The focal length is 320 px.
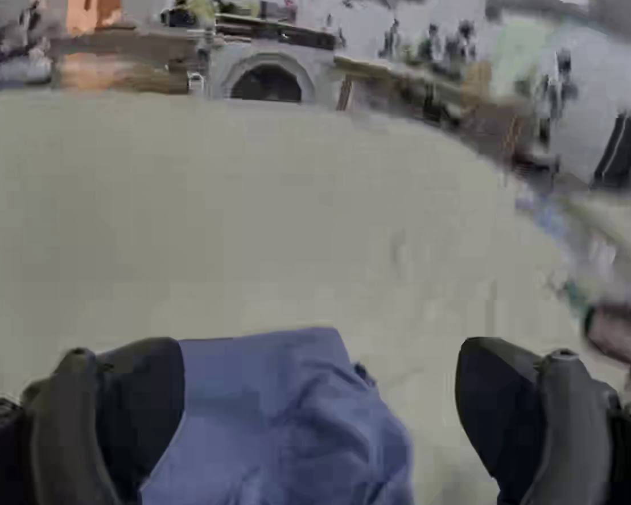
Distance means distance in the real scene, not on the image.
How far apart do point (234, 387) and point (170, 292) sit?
0.125 metres

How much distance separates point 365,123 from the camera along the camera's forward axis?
1.060 metres

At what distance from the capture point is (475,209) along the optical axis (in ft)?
2.246

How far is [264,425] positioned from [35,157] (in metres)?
0.569

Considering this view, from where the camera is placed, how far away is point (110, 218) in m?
0.367

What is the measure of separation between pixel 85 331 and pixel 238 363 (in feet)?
0.473

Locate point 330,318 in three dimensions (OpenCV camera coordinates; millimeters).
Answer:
(16, 71, 345)

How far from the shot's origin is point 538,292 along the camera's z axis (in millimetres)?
471

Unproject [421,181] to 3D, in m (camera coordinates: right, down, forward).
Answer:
(0.253, -0.164, 0.731)

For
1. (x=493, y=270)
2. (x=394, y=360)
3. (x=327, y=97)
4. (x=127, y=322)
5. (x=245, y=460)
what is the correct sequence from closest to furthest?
(x=245, y=460) → (x=127, y=322) → (x=394, y=360) → (x=493, y=270) → (x=327, y=97)

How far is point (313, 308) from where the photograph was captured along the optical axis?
350 mm

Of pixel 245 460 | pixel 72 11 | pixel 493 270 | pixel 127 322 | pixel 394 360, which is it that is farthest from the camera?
pixel 72 11

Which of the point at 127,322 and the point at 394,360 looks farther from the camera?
the point at 394,360

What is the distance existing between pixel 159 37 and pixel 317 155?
3.513 feet

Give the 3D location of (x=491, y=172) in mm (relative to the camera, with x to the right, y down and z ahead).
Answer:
(608, -253, 987)

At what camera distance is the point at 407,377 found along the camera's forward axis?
30.4cm

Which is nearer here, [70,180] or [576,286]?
[70,180]

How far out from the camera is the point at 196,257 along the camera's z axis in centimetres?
36.3

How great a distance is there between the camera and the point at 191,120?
72.6 cm

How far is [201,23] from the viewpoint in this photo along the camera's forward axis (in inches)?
83.30

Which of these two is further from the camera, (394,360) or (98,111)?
(98,111)

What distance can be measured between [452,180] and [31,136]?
1008 mm

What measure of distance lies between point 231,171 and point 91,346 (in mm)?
398
